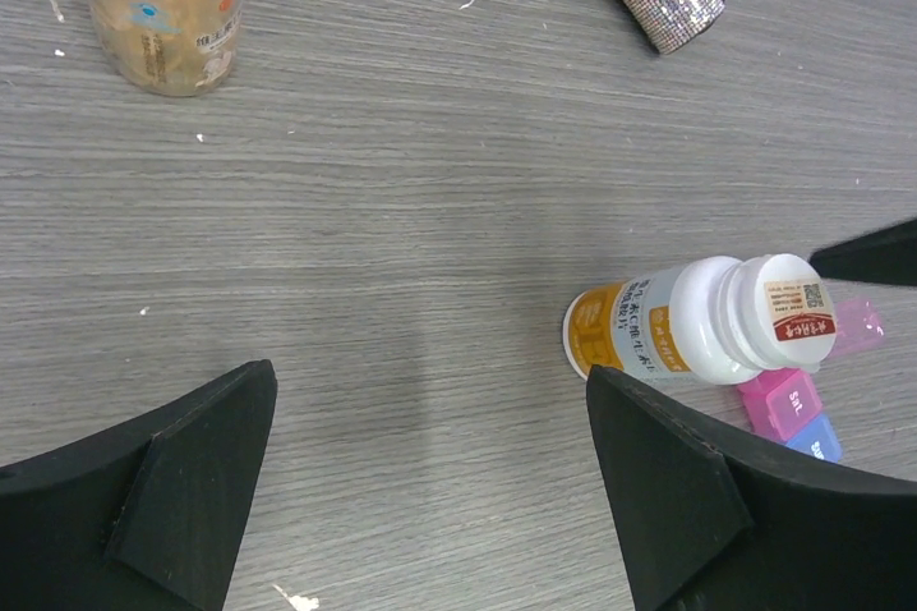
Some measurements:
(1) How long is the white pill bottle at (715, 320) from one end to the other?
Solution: Around 10.9 cm.
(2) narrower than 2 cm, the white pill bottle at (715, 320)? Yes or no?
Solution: No.
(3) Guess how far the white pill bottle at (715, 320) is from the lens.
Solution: Around 19.3 cm.
